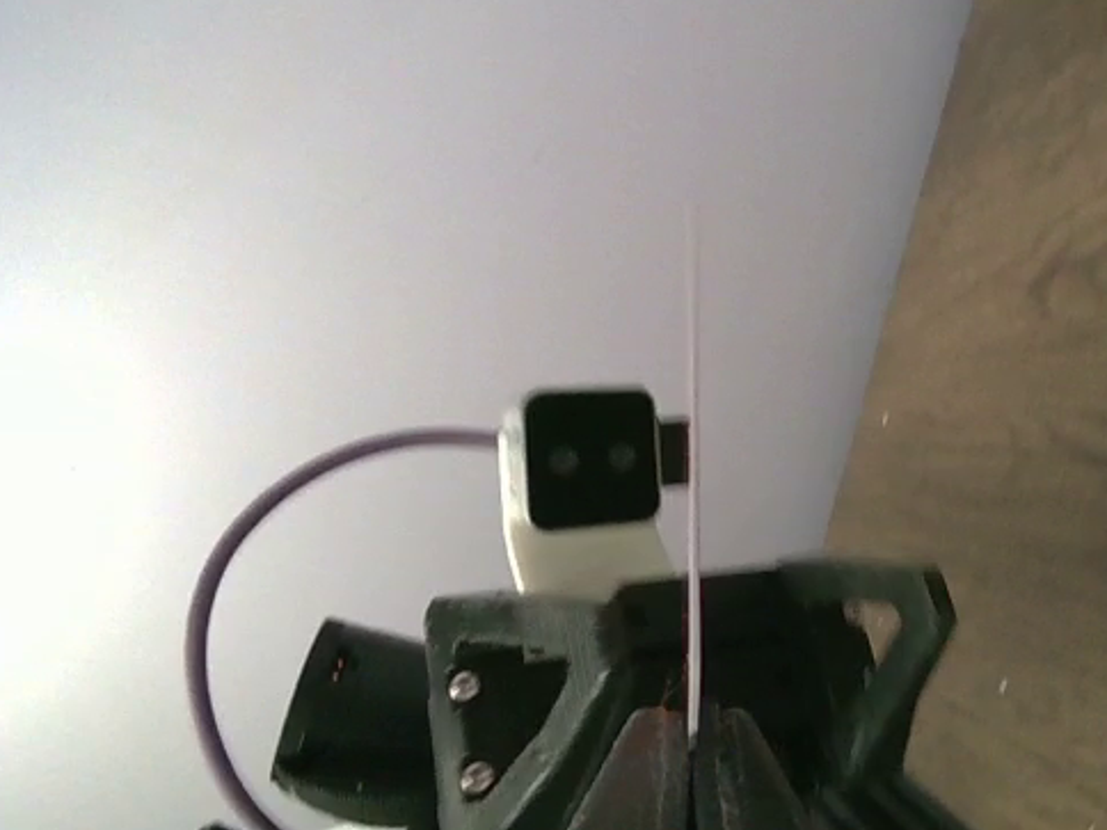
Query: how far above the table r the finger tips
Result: 231 mm
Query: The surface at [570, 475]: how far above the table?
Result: 239 mm
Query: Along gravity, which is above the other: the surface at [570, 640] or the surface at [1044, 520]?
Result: the surface at [570, 640]
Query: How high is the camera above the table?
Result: 259 mm
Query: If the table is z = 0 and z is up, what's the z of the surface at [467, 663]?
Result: 253 mm
